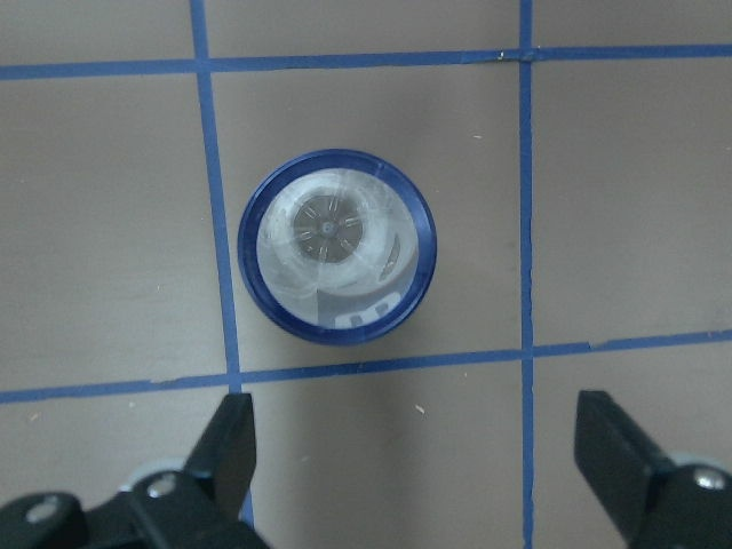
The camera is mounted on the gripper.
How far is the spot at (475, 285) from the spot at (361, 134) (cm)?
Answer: around 14.9cm
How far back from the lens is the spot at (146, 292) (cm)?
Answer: around 40.6cm
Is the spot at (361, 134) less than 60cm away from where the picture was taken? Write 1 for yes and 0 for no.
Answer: 1
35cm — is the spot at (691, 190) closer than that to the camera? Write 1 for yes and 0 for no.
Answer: 0
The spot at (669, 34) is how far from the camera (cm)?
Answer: around 42.2cm
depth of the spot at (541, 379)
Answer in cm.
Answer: around 45.3cm
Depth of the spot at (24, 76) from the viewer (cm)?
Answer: around 37.7cm
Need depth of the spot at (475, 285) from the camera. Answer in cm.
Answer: around 43.4cm
